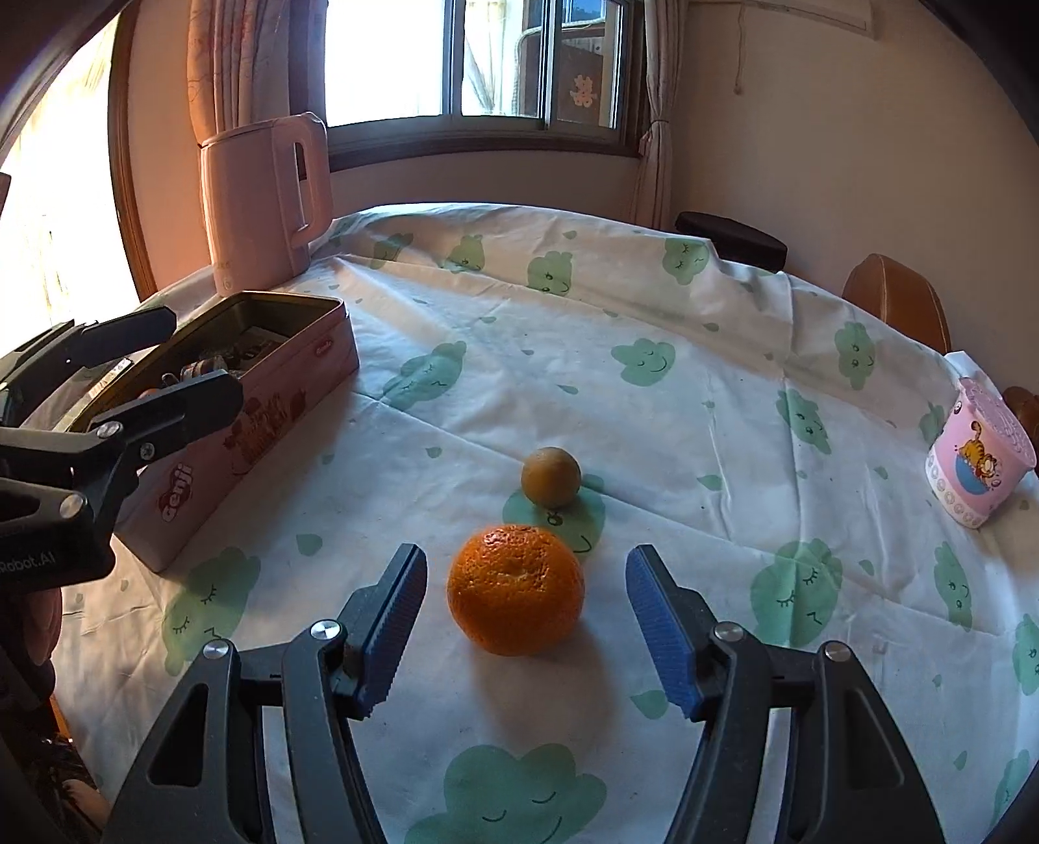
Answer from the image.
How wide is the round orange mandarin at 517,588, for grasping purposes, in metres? 0.043
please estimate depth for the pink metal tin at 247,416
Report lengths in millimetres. 173
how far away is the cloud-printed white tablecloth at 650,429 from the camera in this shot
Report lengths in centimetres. 21.3
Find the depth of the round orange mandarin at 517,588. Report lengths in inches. 4.4
